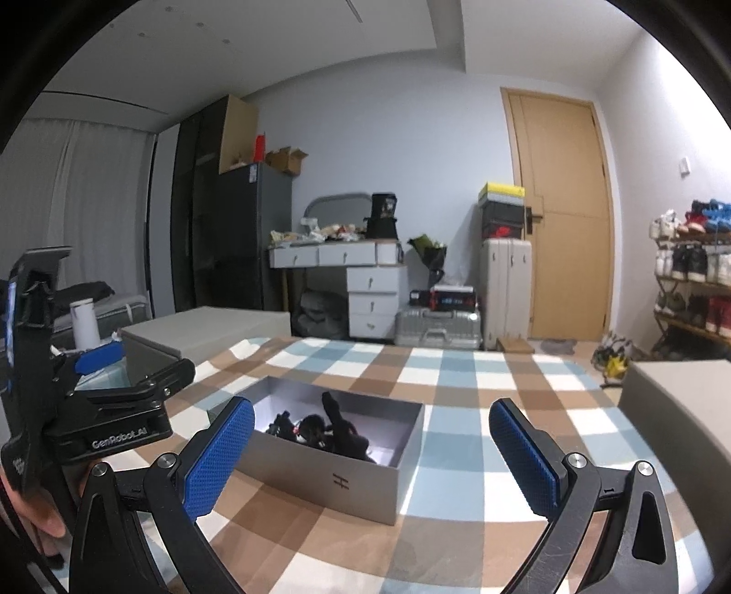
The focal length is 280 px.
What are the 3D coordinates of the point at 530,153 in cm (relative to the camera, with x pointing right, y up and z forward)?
(121.4, 127.3, 166.3)

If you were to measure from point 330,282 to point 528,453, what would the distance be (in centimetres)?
225.8

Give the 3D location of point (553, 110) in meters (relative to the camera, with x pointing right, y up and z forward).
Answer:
(1.490, 1.708, 1.485)

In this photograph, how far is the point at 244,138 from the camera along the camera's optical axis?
2.10 m

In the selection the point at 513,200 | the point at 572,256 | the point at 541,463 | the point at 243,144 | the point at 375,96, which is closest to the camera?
the point at 541,463

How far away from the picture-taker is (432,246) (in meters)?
1.80

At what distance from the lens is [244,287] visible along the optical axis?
6.626ft

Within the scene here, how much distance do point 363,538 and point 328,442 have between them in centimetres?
8.7

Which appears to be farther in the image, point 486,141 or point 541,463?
point 486,141

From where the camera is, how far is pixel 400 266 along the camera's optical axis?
1808 mm

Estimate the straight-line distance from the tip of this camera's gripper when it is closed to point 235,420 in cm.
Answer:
6.5

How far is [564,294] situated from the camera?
1.82 meters

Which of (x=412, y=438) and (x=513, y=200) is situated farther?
(x=513, y=200)

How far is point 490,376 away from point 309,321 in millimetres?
1745

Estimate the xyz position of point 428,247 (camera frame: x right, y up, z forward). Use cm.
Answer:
(36.5, 46.6, 181.1)

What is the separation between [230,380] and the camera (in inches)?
16.44

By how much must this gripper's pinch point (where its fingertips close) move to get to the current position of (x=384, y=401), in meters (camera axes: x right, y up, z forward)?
(0.010, -0.043, 0.128)

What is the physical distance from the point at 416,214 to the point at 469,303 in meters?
0.95

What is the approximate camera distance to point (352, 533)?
16.3cm

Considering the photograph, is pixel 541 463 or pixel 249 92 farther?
pixel 249 92

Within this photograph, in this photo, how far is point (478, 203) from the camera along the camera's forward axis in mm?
1839

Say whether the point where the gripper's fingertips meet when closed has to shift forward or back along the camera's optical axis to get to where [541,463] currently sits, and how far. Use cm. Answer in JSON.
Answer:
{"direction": "back", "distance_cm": 6.5}

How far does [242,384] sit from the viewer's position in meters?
0.41

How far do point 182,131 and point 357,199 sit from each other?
7.160 ft

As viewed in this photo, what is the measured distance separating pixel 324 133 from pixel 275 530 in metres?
2.64

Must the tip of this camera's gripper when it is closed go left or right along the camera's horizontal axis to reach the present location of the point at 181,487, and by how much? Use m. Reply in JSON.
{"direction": "left", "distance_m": 0.053}

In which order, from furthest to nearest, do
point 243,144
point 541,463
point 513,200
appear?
point 243,144 > point 513,200 > point 541,463
